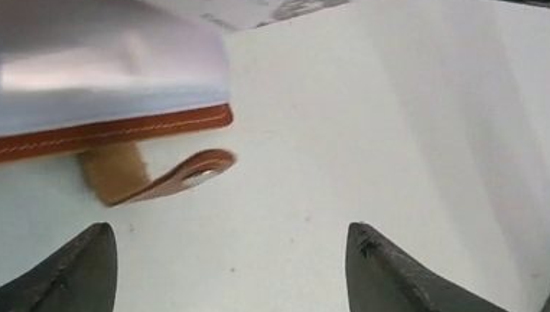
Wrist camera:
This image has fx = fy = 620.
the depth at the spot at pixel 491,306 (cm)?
~9.7 cm
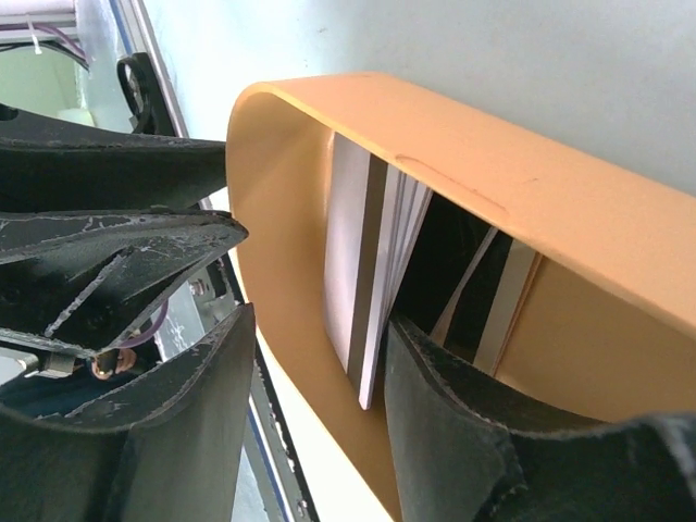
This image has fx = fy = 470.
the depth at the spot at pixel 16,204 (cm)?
~16.4 cm
